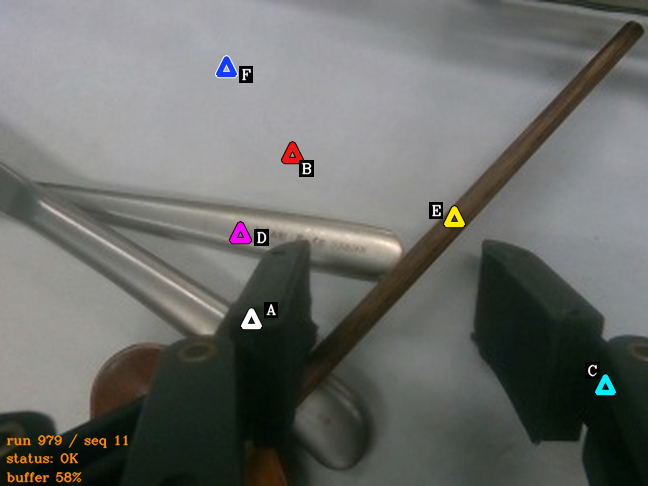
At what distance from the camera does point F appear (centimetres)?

13.3

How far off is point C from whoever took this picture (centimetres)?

6.0

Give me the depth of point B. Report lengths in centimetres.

12.5

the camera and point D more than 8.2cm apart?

Yes

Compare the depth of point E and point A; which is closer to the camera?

point A

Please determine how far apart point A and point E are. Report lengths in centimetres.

6.2

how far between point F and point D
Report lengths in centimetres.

5.1

